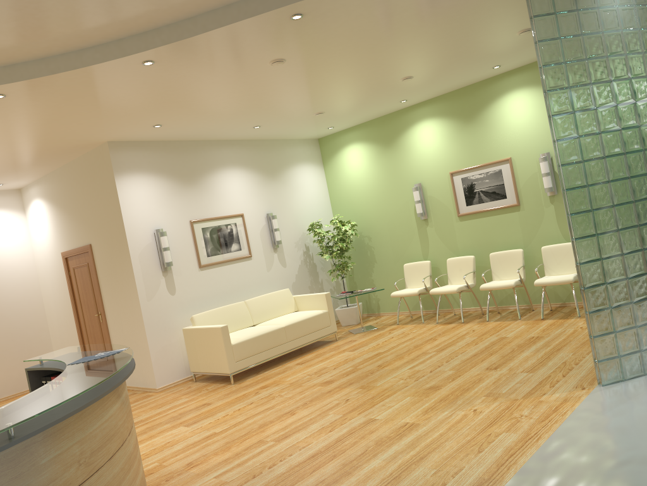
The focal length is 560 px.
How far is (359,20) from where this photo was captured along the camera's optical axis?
15.7ft

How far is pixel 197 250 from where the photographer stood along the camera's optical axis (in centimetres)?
808

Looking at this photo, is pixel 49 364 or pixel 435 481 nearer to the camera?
pixel 435 481

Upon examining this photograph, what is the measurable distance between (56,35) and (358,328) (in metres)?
6.19

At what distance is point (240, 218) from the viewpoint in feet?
28.7

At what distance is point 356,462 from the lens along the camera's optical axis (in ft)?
13.0

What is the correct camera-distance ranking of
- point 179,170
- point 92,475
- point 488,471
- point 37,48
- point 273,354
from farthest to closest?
point 179,170 → point 273,354 → point 37,48 → point 488,471 → point 92,475

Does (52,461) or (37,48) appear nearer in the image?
(52,461)

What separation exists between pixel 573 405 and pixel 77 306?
723 centimetres

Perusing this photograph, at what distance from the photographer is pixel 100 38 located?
4.48 m

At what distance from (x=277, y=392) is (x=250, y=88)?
3.37 m

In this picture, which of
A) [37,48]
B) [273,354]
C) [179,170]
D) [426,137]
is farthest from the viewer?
[426,137]

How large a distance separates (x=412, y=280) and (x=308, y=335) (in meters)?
2.11

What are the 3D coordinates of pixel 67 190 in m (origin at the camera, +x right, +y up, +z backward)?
(-3.78, 0.77, -8.29)

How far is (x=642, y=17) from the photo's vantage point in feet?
15.4

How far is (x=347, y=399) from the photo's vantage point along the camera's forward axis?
215 inches

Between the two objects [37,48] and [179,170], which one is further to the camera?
[179,170]

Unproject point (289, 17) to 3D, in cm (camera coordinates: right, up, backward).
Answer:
(-27, 177, -440)

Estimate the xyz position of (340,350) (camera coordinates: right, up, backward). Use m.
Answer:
(0.24, -1.48, -7.71)

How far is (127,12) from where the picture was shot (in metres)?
4.11

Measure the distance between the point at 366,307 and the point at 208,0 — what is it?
6863 mm

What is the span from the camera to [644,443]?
343cm

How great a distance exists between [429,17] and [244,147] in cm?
458
